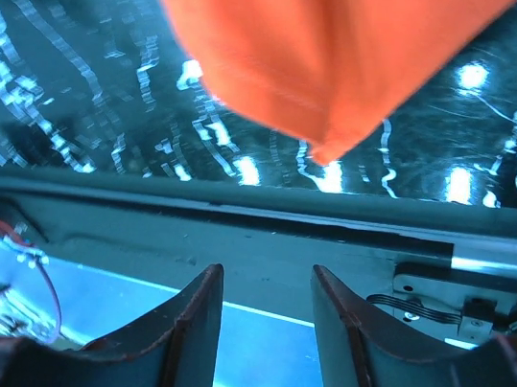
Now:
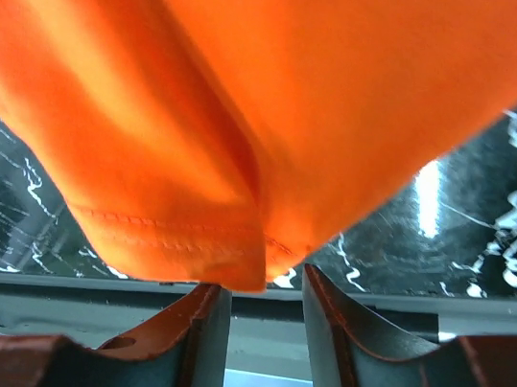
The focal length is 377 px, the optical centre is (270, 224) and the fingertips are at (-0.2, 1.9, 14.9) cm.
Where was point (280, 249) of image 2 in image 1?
[336, 133]
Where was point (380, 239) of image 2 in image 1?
[417, 134]
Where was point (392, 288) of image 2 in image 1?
[420, 195]
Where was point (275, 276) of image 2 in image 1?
[327, 159]
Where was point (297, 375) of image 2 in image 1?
[307, 317]
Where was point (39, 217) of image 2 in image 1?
[137, 104]
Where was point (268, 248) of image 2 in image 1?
[327, 129]
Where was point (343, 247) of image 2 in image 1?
[387, 142]
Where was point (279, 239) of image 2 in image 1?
[338, 120]
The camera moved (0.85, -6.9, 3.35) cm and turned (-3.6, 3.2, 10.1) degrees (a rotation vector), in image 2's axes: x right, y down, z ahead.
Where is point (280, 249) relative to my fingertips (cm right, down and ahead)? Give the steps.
Same point in image 1: (336, 133)
Lens distortion: small
Without the rotation = (336, 133) rotated by (3.6, -3.2, -10.1) degrees = (296, 100)
Shift in y = 100 - 249 = -149 px
Pixels from centre = 100 - 224 = -124 px
Depth = (focal length * move down - pixels from centre * move ahead) / shift = (377 * (-6.9) - (-124) * 3.35) / (-149) = (-2601.3 - (-415.4)) / (-149) = -2185.9 / (-149) = 14.7 cm
Right of the camera = (x - centre x) * depth / focal length = (280 - 270) * 14.7 / 377 = 0.4 cm
Down from the camera = (y - centre y) * depth / focal length = (249 - 224) * 14.7 / 377 = 1.0 cm
From the fingertips = (right, down, depth) - fingertips = (0.4, 1.0, 14.7) - (-0.2, 1.9, 14.9) = (0.6, -0.9, -0.2) cm
Would closing now pinch that exact spot? maybe
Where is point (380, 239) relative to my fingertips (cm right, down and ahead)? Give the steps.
Same point in image 1: (417, 134)
Lens distortion: small
Without the rotation = (417, 134) rotated by (3.6, -3.2, -10.1) degrees = (376, 88)
Shift in y = 88 - 239 = -151 px
Pixels from centre = 88 - 224 = -136 px
Depth = (focal length * move down - pixels from centre * move ahead) / shift = (377 * (-6.9) - (-136) * 3.35) / (-151) = (-2601.3 - (-455.6)) / (-151) = -2145.7 / (-151) = 14.2 cm
Right of the camera = (x - centre x) * depth / focal length = (380 - 270) * 14.2 / 377 = 4.1 cm
Down from the camera = (y - centre y) * depth / focal length = (239 - 224) * 14.2 / 377 = 0.6 cm
From the fingertips = (right, down, depth) - fingertips = (4.1, 0.6, 14.2) - (-0.2, 1.9, 14.9) = (4.3, -1.3, -0.7) cm
Would closing now pinch that exact spot? maybe
